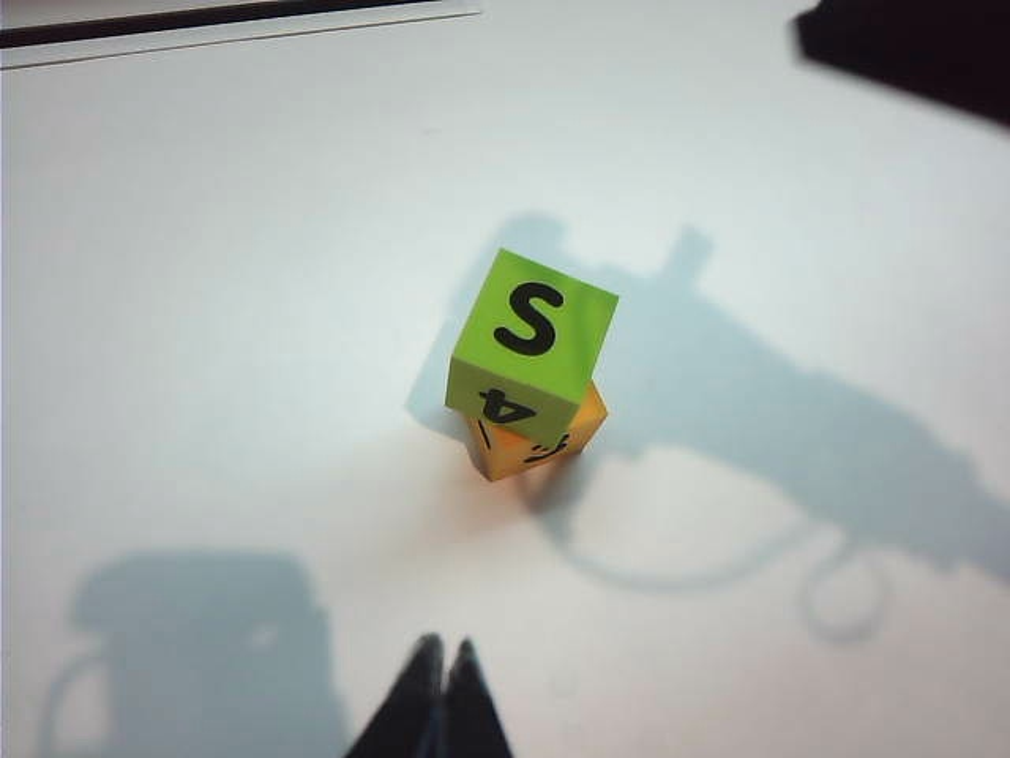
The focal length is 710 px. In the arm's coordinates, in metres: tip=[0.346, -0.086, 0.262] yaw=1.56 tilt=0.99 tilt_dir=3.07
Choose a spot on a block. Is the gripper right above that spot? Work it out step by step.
Block: at (531, 338)
Spot straight below the gripper: (431, 727)
Error right in the picture: about 0.026 m
Error up in the picture: about 0.128 m
Picture right, in the arm's axes = (cos(yaw), sin(yaw)) = (cos(1.56), sin(1.56)) = (0.011, 1.000)
Picture up, in the arm's axes = (-sin(yaw), cos(yaw)) = (-1.000, 0.011)
Move = error right * picture right + error up * picture up = 0.026 * (0.011, 1.000) + 0.128 * (-1.000, 0.011) = (-0.128, 0.027) m
New position = tip + move = (0.346, -0.086) + (-0.128, 0.027) = (0.218, -0.059) m
Distance to move = sqrt((-0.128)^2 + 0.027^2) = 0.131 m
Lined up (within 0.02 m)? 0.131 >= 0.02, so no
